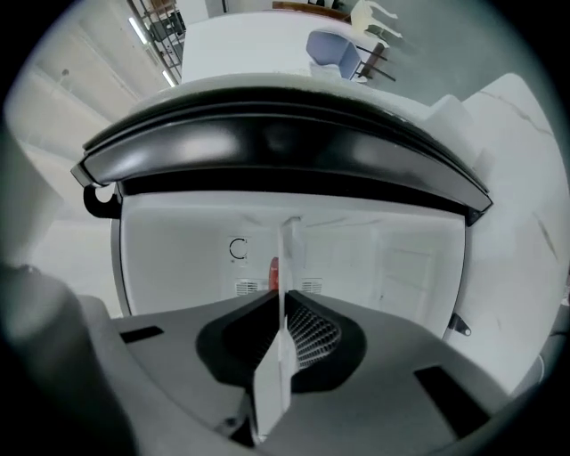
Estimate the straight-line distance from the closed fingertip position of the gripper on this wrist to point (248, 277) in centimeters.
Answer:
20.1

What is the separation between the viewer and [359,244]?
0.938 feet

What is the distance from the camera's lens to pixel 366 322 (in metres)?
0.05

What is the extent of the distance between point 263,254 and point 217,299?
15.1cm

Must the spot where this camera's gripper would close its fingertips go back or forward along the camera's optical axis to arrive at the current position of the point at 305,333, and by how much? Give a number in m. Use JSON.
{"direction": "back", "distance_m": 0.029}

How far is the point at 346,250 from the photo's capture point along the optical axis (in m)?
0.28

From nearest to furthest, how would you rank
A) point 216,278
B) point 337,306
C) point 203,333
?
point 203,333 → point 337,306 → point 216,278

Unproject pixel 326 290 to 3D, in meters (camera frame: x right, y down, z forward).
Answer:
(0.094, 0.151, 0.282)

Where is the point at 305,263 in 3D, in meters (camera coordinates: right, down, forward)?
(0.044, 0.082, 0.279)

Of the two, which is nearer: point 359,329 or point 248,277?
point 359,329

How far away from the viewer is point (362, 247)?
0.940ft

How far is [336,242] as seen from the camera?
0.926 feet

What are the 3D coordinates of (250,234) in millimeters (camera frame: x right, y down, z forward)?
(-74, 21, 283)

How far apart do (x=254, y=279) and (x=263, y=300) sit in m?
0.22

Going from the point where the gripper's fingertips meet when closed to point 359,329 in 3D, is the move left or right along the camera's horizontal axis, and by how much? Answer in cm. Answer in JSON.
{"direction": "right", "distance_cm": 4.2}

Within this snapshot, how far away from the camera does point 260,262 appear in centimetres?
28.4

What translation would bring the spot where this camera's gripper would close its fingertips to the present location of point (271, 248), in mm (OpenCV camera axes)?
(-24, -2, 182)

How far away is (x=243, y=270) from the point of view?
28.1 centimetres

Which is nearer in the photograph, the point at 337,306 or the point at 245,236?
the point at 337,306

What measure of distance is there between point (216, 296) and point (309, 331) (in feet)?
0.88

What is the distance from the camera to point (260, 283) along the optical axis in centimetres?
28.1

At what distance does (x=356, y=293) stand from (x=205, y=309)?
0.34 m

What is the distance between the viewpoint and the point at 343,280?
0.933 ft

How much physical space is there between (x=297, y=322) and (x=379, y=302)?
0.32m

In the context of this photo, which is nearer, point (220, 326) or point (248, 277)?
point (220, 326)

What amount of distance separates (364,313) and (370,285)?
302mm

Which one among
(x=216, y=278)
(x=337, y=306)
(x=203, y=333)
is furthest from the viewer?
(x=216, y=278)
